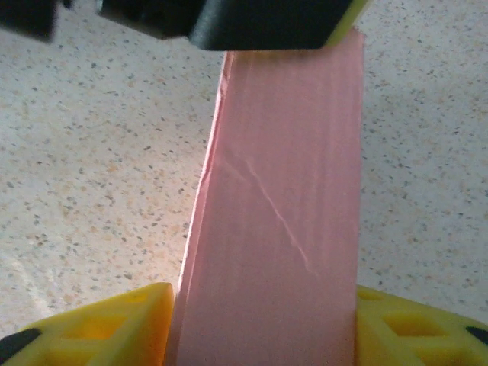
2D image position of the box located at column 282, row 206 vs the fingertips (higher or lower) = higher
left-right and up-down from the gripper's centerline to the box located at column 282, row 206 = 8 millimetres right, then 34 millimetres up
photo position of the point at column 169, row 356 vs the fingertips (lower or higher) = lower
